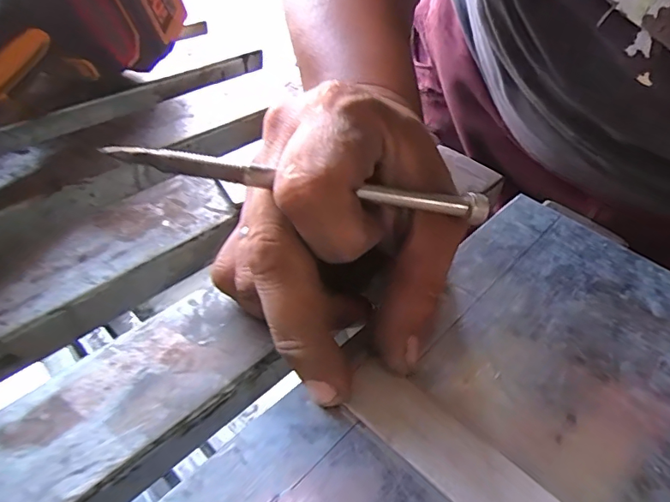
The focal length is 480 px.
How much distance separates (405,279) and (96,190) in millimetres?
183

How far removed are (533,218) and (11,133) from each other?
12.21 inches

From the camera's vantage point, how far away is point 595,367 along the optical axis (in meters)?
0.199

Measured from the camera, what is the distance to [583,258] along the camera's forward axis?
0.249 meters

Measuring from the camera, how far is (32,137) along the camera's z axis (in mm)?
300

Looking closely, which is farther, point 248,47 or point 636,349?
point 248,47

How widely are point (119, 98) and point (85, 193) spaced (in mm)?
100

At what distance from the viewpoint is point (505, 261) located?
0.796 feet

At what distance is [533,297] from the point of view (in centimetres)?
22.9

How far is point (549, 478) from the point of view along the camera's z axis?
162 millimetres

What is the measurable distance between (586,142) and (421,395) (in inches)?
9.35

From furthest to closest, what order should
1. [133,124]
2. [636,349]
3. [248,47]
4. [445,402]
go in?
[248,47] → [133,124] → [636,349] → [445,402]

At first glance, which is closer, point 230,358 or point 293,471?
point 293,471

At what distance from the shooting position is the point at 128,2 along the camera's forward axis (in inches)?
11.31

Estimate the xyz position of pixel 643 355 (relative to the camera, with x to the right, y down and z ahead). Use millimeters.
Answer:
(130, 44, 204)

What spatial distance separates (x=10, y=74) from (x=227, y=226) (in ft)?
0.424

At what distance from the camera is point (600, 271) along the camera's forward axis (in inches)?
9.54

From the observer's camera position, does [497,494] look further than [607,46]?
No

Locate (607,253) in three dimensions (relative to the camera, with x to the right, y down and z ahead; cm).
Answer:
(14.2, 0.2, 25.2)

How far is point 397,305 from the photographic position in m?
0.187

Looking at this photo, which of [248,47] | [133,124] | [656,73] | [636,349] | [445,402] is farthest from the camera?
[248,47]

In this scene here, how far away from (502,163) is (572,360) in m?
0.270

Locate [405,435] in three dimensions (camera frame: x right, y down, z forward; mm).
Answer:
(25, 64, 169)
